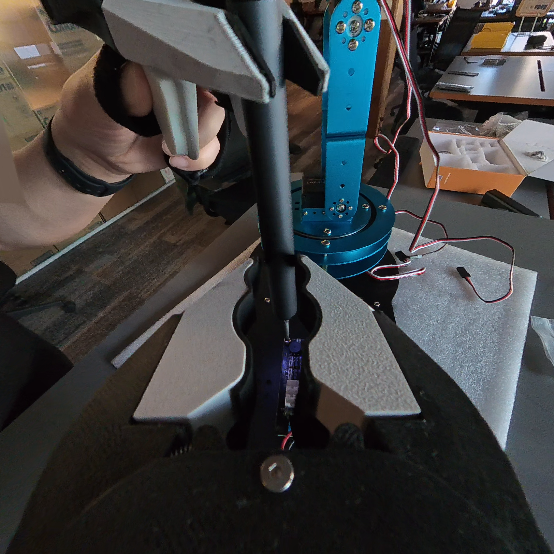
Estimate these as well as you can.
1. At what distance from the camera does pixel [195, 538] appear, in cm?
Estimated at 4.2 centimeters.
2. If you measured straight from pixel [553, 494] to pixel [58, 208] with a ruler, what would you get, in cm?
Roughly 44.0 centimeters in a straight line.
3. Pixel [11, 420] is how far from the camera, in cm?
It's about 22.4 centimeters away.
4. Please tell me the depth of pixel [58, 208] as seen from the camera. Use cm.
Somewhere near 27.3 centimeters.
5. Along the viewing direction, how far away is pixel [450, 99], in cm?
Roughly 168.5 centimeters from the viewpoint.
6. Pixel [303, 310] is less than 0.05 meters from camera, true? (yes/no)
no
